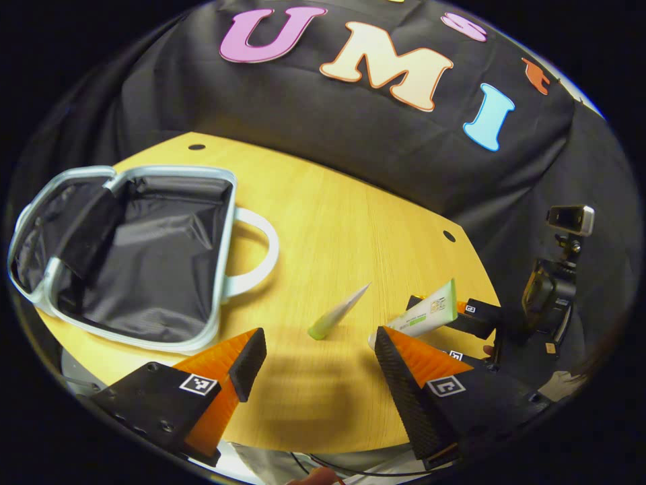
[request] Please determine how far apart the pale green suitcase at <224, 249> and the spot at pixel <204, 193> are.
[reply] 18.3 centimetres
